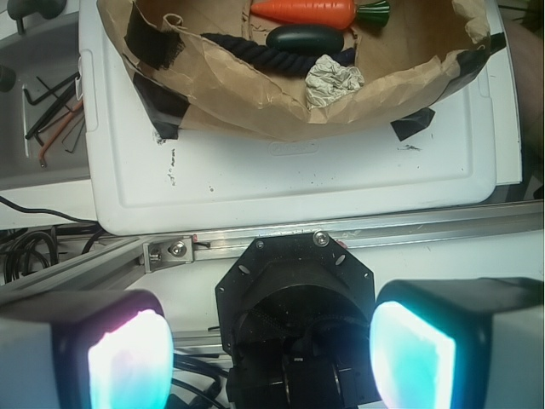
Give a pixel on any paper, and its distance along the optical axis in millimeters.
column 333, row 78, 230 mm
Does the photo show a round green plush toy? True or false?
false
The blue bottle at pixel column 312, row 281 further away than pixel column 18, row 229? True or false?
The camera can't see the blue bottle from here.
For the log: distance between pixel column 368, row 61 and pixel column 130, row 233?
283 mm
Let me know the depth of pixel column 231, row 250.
285 mm
